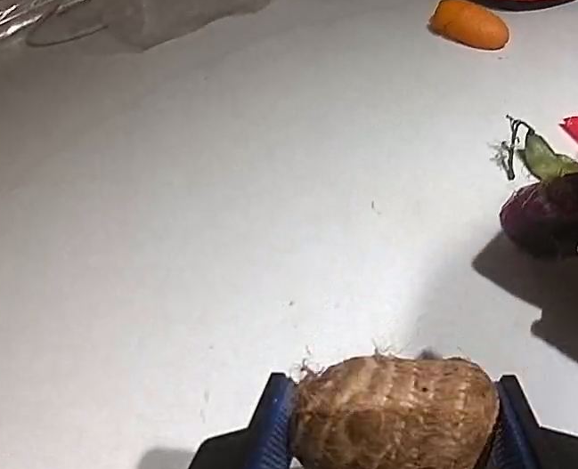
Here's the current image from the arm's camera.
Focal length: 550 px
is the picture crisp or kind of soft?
kind of soft and a bit grainy
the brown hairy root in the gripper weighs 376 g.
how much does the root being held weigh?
376 g
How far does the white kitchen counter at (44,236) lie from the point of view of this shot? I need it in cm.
29.1 centimeters
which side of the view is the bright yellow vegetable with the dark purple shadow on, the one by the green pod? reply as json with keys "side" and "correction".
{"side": "right", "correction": "the vegetable by the green pod is dark purple, not bright yellow, and its shadow is grey"}
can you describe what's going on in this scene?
a gripper is holding a brown, hairy root vegetable over a plain white surface. off to the right there's a dark purple vegetable next to a green pod, with an orange piece further back. some clear crinkly plastic sits in the top left corner.
